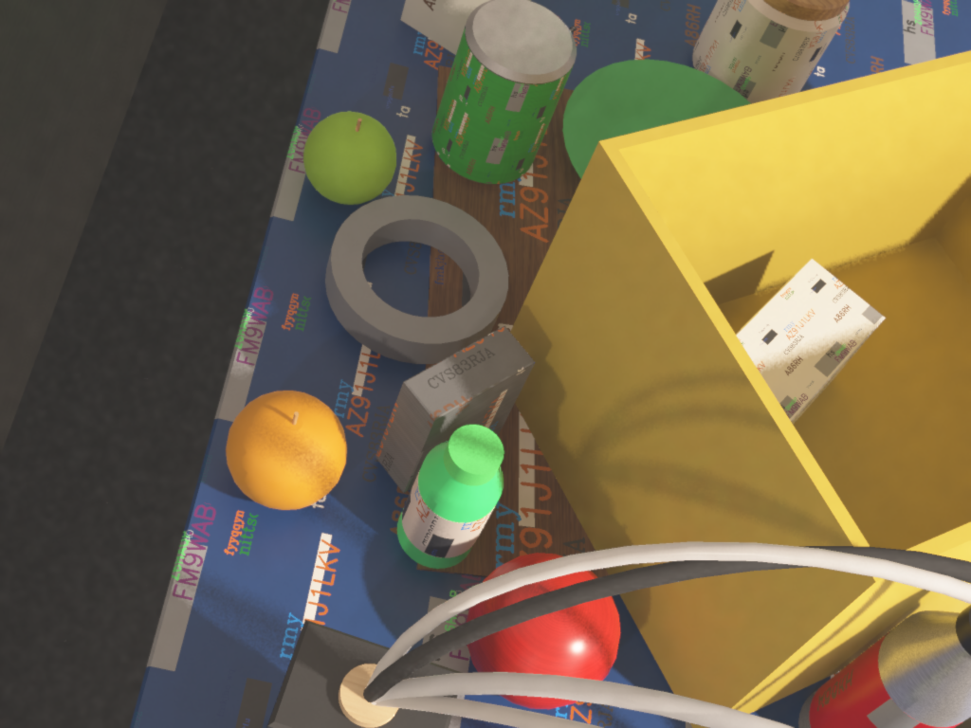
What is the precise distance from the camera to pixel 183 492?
1778 mm

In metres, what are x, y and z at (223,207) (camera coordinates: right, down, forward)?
(-0.363, -0.217, 2.019)

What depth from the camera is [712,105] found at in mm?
1079

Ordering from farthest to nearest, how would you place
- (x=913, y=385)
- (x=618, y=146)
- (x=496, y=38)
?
(x=913, y=385) > (x=496, y=38) > (x=618, y=146)

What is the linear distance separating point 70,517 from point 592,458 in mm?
1049

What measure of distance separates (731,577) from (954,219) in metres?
0.43

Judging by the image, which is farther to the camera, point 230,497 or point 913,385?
point 913,385

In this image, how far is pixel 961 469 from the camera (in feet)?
3.18

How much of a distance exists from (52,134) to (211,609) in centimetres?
93.5

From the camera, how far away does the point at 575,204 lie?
2.571ft

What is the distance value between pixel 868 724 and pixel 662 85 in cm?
50.3

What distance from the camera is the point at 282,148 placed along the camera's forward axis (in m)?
2.10

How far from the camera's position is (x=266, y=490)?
0.80 metres

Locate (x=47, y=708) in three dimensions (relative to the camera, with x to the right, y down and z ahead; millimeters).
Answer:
(-482, 379, 1603)

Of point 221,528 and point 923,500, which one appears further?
point 923,500

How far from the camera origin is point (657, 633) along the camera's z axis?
833 mm

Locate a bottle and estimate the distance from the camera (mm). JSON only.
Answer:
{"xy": [452, 498], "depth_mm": 778}

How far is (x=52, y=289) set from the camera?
5.984 ft
